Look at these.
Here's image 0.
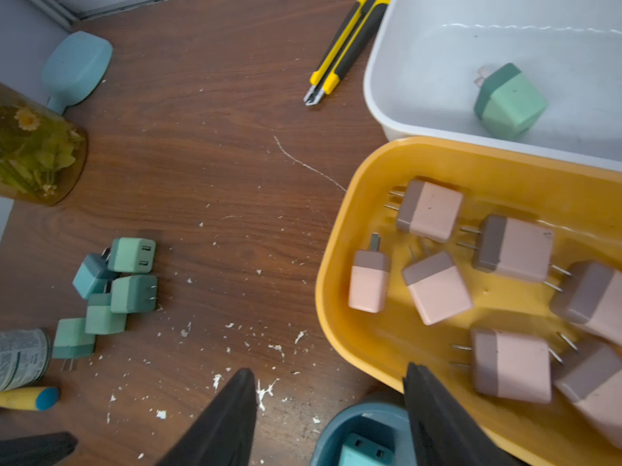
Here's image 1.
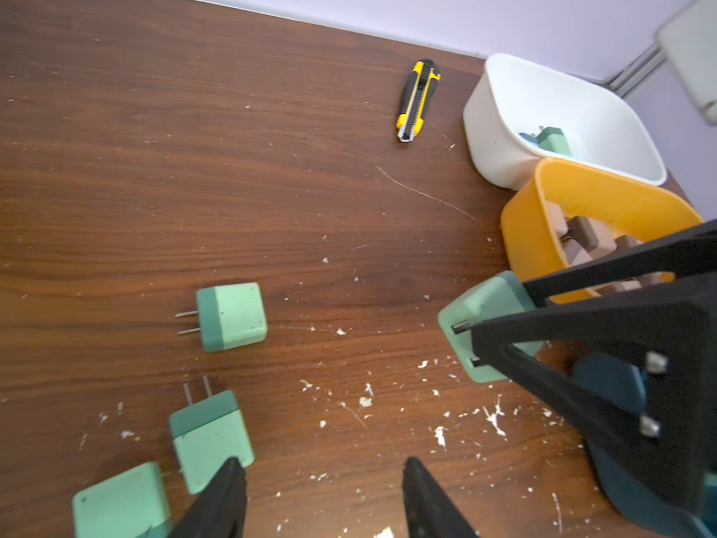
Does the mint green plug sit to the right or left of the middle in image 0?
Right.
